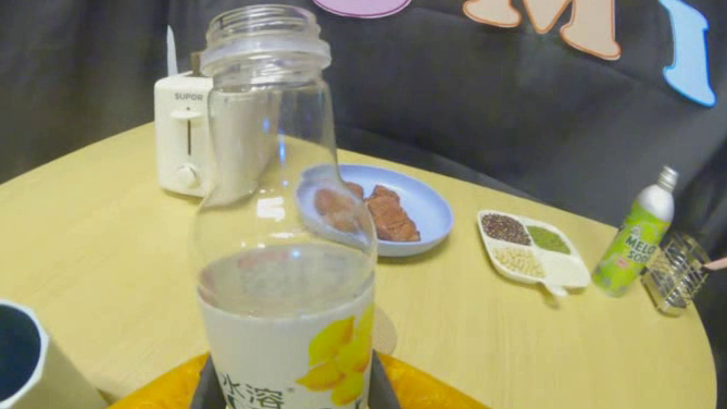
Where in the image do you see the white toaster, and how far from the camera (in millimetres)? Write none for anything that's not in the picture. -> (182, 136), 368mm
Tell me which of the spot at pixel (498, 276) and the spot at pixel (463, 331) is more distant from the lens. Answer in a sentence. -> Looking at the spot at pixel (498, 276) and the spot at pixel (463, 331), the one further back is the spot at pixel (498, 276).
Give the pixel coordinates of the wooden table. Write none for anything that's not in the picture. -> (86, 251)
